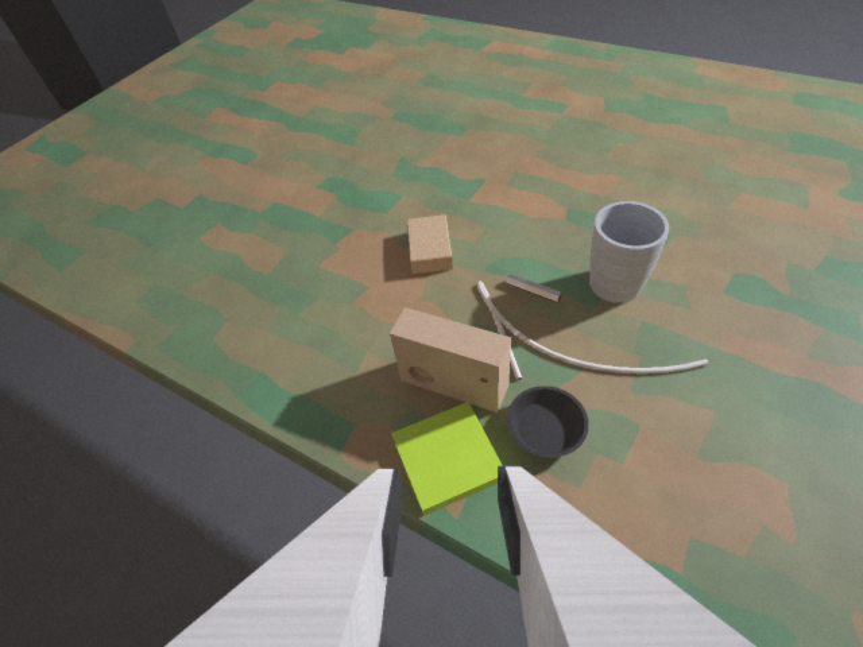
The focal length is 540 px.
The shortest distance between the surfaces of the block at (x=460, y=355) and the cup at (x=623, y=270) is 10.5 cm.
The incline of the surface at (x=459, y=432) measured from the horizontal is 0 degrees.
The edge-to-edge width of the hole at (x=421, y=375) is 1.9 cm.
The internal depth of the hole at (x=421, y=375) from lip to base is 0.5 cm.
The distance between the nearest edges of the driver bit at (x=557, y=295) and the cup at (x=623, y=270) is 2.5 cm.
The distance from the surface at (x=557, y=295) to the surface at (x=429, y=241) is 11.7 cm.
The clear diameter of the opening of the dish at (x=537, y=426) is 4.7 cm.
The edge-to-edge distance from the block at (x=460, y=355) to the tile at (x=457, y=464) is 0.4 cm.
